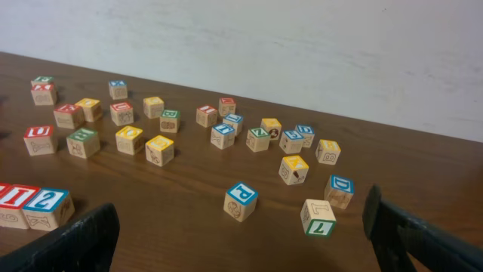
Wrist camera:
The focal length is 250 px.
### How far in front of the tool tip does the cube at (x=240, y=196) sit along the approach axis, ignoring sideways offset?
About 16.5cm.

